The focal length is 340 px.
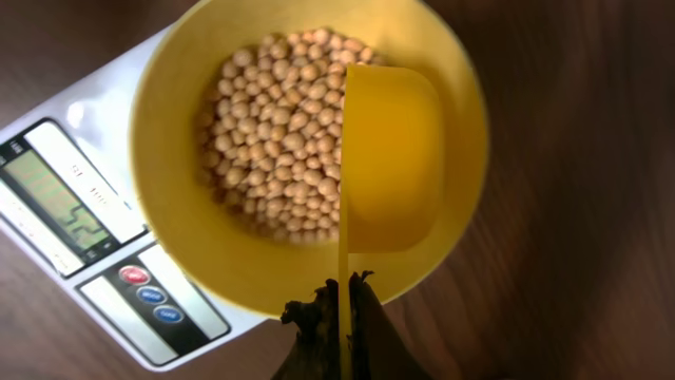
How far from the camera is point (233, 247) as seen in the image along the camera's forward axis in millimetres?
144

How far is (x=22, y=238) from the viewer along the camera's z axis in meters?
0.169

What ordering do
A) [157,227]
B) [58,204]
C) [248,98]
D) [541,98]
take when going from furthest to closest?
[541,98], [58,204], [248,98], [157,227]

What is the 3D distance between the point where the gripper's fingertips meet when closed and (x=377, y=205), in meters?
0.032

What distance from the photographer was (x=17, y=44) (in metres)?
0.159

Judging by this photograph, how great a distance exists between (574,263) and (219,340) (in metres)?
0.255

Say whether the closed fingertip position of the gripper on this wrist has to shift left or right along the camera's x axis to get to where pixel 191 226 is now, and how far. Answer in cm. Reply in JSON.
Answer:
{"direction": "left", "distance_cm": 5.4}

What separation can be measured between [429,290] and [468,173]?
5.40 inches

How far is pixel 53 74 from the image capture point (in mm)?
164

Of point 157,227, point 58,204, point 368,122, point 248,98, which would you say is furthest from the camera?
point 58,204

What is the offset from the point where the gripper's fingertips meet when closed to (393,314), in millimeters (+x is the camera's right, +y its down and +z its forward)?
(42, 53, 143)

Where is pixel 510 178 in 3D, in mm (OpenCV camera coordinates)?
(116, -6, 224)

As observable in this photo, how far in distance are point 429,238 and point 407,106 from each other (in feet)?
0.197

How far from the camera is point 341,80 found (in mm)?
137

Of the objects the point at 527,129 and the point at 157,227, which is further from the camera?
the point at 527,129

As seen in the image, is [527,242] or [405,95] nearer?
[405,95]

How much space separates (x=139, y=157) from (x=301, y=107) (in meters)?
0.063

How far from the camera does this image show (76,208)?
0.165 meters

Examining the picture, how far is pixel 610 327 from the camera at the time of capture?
280 millimetres

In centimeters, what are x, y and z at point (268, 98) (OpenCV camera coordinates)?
(-2.6, -3.6, 13.7)

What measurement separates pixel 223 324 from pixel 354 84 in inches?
6.27

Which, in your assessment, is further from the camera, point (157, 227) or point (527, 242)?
point (527, 242)

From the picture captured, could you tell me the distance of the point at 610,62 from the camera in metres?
0.213

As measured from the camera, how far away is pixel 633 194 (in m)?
0.246

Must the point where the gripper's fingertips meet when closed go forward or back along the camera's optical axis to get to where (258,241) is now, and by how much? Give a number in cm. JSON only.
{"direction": "forward", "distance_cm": 6.0}

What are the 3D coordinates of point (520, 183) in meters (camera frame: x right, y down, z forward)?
(0.124, -0.003, 0.226)

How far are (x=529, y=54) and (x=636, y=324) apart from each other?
9.91 inches
